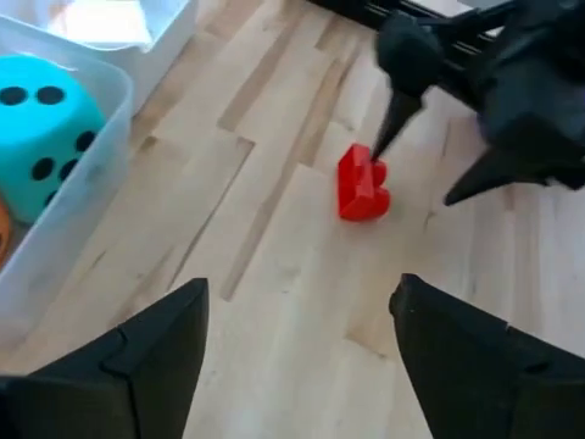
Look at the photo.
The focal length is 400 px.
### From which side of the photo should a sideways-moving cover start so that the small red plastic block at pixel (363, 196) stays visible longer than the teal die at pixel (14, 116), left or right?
left

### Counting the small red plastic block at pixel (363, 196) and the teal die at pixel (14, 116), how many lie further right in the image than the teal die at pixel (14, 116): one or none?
one

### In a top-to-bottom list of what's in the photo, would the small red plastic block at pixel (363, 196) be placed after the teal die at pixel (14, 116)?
yes

